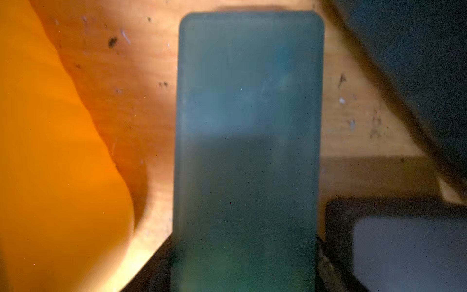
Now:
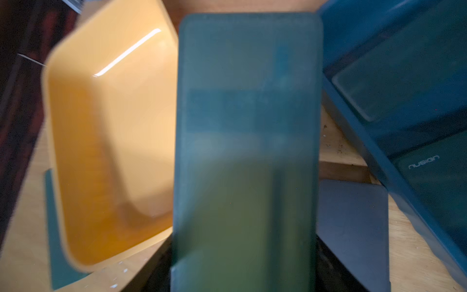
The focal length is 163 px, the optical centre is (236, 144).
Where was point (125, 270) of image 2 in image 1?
out of view
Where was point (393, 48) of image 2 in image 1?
out of view
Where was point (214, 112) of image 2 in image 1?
moved
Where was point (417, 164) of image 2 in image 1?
out of view
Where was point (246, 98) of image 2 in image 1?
moved
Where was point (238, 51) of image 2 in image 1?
moved
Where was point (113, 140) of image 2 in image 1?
out of view
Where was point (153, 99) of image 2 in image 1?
out of view
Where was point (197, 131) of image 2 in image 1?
moved
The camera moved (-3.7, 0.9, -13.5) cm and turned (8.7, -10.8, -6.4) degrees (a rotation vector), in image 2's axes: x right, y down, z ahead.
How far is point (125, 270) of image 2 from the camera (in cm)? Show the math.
Match in image 1: out of view, so can't triangulate
Depth ≈ 26.8 cm
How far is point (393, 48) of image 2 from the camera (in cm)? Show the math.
Match in image 1: out of view, so can't triangulate
Depth ≈ 18.7 cm
